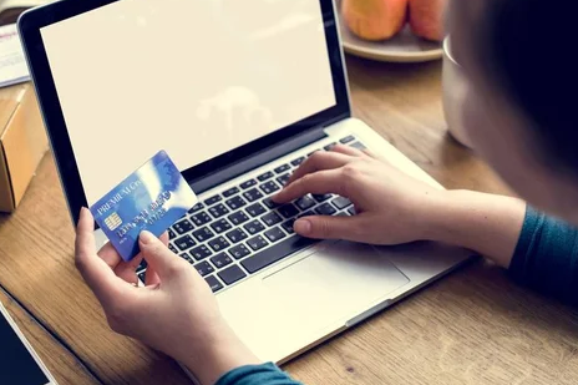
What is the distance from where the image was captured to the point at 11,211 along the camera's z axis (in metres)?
0.97

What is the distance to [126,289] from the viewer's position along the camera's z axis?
0.78 meters

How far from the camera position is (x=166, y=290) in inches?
31.0

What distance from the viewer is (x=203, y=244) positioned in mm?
894

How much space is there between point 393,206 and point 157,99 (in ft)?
0.90

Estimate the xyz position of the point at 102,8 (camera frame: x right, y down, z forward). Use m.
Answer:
(-0.19, -0.18, 0.85)

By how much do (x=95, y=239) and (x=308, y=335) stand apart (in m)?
0.24

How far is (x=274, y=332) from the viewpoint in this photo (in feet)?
2.68

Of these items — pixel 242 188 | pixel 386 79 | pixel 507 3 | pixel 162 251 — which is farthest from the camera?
pixel 386 79

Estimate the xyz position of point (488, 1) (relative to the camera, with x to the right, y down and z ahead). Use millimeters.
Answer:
(114, -109, 485)

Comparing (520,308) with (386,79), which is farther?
(386,79)

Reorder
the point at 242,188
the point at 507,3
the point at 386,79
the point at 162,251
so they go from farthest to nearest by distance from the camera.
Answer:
the point at 386,79, the point at 242,188, the point at 162,251, the point at 507,3

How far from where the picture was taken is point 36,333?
84cm

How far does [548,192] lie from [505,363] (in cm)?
30

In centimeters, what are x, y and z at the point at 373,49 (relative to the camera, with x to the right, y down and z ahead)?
(12, -20, 117)

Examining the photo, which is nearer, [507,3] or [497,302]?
[507,3]

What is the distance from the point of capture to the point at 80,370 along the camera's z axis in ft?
2.64

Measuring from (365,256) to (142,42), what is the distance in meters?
0.32

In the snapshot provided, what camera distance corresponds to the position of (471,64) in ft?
1.72

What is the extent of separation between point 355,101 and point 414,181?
0.23m

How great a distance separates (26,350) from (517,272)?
49 centimetres

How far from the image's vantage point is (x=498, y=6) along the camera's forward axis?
0.48 metres

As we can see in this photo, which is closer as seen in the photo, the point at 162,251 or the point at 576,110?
the point at 576,110
